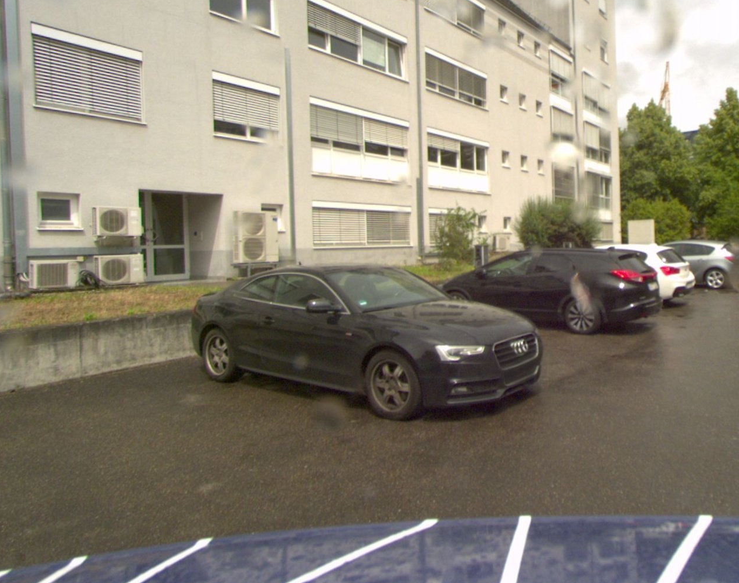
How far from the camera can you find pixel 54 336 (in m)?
7.97

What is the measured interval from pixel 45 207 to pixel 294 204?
214 inches

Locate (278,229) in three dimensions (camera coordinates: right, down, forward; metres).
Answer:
(-2.22, -1.76, 16.16)

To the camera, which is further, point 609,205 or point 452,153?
point 609,205

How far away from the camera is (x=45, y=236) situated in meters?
12.7

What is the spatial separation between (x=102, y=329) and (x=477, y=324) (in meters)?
5.13

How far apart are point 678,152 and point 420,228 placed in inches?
1249

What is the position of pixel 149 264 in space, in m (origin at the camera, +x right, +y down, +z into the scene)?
(-5.11, -0.75, 15.60)

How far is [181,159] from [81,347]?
24.6 ft

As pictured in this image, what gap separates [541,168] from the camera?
82.1 ft

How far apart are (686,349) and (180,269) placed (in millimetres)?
13525

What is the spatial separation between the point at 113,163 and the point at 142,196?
99cm

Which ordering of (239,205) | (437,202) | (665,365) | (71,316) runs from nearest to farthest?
(665,365), (71,316), (239,205), (437,202)

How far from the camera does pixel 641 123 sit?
41.4 metres

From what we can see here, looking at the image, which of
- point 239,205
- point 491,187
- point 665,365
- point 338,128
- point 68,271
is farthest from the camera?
point 491,187

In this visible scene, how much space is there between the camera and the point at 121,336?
8.05 m

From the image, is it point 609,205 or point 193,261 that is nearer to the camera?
point 193,261

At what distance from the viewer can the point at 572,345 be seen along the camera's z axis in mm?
8264

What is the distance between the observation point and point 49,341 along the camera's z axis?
7.55 metres

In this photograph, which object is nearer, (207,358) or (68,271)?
(207,358)

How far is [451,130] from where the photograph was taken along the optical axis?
20.8 metres

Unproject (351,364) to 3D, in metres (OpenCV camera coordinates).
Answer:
(-0.09, 0.66, 5.23)

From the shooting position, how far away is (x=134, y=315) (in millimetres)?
9580
